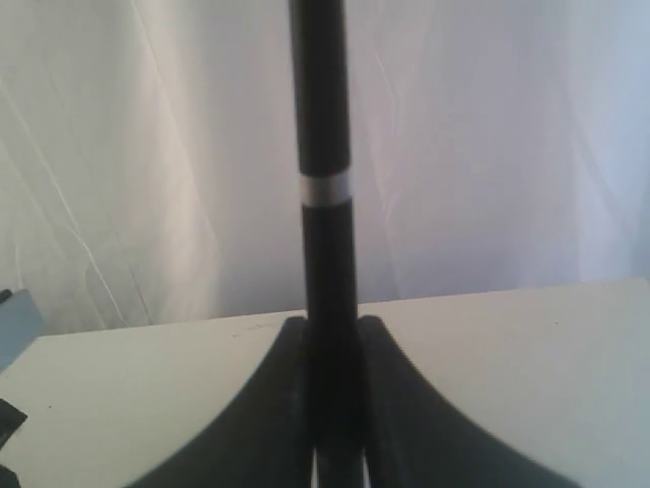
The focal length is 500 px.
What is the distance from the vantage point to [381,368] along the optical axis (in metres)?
0.091

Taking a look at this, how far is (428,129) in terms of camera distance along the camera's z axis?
638mm

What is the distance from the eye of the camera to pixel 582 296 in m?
0.616

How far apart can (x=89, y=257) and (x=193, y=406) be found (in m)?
0.356

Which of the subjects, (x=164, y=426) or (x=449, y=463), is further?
(x=164, y=426)

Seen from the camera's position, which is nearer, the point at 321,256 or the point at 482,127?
the point at 321,256

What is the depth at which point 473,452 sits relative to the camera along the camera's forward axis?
6.5cm

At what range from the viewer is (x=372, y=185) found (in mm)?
683

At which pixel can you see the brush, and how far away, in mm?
(323,122), 86 mm

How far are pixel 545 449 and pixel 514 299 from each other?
21.7cm

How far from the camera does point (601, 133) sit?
61.9 centimetres

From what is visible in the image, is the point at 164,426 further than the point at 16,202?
No

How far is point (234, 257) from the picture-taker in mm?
748

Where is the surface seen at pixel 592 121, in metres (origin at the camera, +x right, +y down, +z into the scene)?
(0.326, -0.122, 0.614)

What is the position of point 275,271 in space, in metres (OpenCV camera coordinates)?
(-0.073, 0.075, 0.757)

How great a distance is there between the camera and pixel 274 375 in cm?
9.0

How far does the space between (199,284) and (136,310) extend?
0.144 m

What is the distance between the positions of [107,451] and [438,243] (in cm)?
48.2
